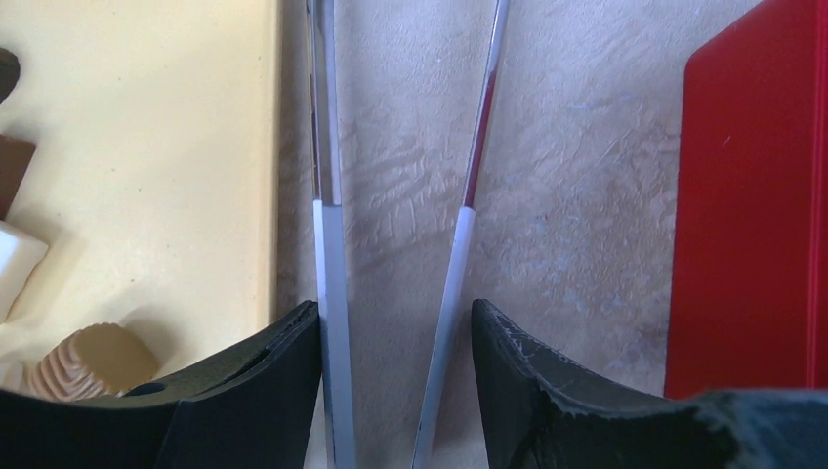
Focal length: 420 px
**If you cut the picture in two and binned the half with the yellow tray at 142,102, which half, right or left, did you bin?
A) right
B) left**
B

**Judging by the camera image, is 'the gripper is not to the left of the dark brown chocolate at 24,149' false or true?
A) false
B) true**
B

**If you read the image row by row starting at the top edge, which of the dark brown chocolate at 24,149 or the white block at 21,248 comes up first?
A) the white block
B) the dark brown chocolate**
B

